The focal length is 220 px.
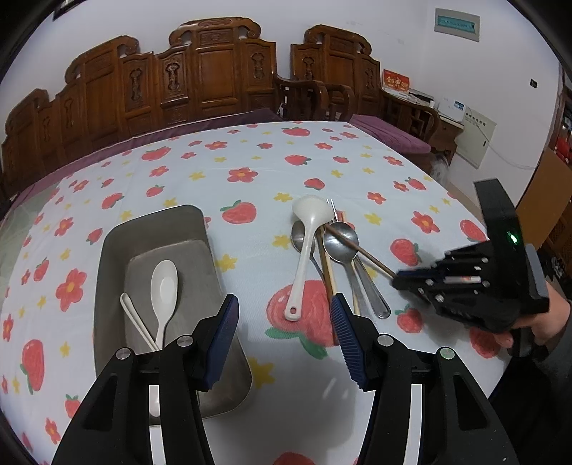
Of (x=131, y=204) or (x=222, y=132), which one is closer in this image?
(x=131, y=204)

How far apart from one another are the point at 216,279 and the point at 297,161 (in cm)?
30.7

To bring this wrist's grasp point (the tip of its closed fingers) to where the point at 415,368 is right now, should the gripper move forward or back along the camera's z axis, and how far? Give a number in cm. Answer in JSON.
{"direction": "back", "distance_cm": 7.0}

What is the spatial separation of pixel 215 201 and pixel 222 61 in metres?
1.119

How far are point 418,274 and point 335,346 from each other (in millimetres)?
118

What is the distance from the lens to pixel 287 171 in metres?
0.391

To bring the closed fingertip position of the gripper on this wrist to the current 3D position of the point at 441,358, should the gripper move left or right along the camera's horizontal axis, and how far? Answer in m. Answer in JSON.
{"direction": "right", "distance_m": 0.056}

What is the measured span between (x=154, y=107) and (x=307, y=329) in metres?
1.288

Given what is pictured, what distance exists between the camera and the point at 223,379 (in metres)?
0.155

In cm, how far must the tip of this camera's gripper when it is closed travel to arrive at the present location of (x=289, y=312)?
7.8

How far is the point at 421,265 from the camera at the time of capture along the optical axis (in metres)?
0.258

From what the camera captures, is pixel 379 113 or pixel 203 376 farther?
pixel 379 113

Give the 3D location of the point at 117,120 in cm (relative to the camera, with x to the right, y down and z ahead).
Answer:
(-93.5, -68.0, 80.5)

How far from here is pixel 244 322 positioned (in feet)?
0.647

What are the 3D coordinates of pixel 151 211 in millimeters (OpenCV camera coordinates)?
(-211, -50, 298)

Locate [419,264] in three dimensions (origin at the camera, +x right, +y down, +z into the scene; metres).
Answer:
(0.183, 0.028, 0.259)

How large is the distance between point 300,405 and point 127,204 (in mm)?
389

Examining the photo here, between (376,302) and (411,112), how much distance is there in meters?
1.425

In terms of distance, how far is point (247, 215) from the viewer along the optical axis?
30.0 cm

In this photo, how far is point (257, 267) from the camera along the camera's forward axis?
243 mm

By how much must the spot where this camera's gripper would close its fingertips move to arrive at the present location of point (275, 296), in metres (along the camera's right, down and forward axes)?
(-0.010, 0.019, 0.089)

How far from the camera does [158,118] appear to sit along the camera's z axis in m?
0.911

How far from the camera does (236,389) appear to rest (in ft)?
0.493

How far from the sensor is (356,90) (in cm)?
119.9

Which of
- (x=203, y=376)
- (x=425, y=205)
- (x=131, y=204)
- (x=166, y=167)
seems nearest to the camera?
(x=203, y=376)

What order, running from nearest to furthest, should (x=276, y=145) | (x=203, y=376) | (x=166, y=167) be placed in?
(x=203, y=376)
(x=166, y=167)
(x=276, y=145)
